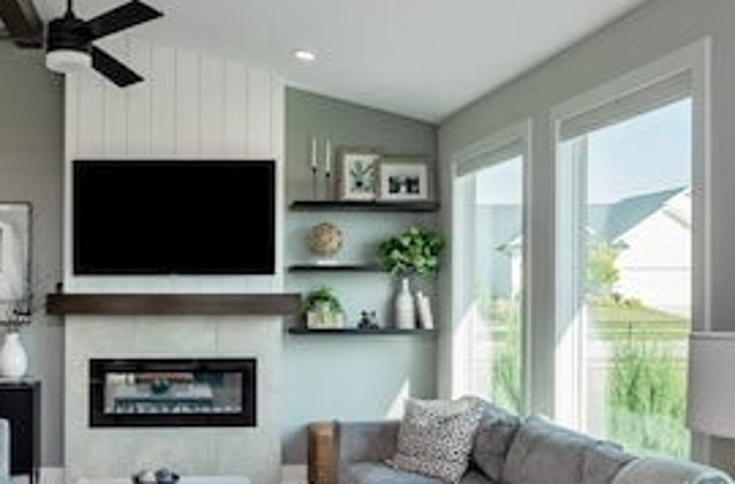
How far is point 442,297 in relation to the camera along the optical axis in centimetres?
685

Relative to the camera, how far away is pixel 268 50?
6061 mm

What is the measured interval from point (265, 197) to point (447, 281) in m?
1.48

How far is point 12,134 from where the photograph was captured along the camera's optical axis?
256 inches

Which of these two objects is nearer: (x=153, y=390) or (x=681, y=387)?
(x=681, y=387)

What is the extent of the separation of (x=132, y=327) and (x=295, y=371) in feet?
4.26

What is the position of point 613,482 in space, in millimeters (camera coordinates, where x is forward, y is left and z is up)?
(3362, -891, -895)

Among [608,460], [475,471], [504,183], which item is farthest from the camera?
[504,183]

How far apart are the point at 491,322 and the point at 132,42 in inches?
125

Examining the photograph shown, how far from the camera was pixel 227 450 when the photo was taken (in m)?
6.20

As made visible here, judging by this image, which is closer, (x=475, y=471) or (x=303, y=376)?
(x=475, y=471)

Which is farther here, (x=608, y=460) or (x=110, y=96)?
(x=110, y=96)

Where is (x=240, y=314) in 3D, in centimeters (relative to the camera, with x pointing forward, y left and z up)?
(626, 91, -52)

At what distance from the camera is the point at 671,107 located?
4.14 metres

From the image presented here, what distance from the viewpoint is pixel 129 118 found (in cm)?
632

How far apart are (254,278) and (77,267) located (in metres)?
1.27

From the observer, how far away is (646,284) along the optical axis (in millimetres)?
4245

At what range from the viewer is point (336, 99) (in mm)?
6922

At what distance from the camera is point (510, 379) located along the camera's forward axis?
5.71 m

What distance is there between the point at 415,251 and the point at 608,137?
2251 mm

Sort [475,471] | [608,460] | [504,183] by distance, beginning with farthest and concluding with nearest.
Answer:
[504,183] → [475,471] → [608,460]

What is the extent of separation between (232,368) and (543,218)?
2455 millimetres

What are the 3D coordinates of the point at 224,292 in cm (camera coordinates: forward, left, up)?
(632, 103, -36)
